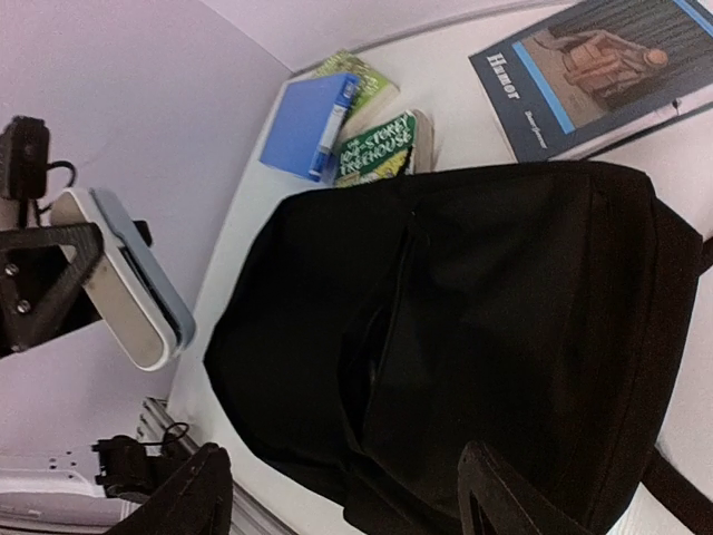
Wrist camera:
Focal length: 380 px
[request] Work out how far the gripper fingertips are from the bag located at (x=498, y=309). Measure in cm.
[reply] 16.3
[request] Compute the displacement from the fingertips to the green book located at (x=374, y=155) in the end-effector frame. Measure in cm.
[reply] 3.0 to the right, 1.0 up, 39.7 forward
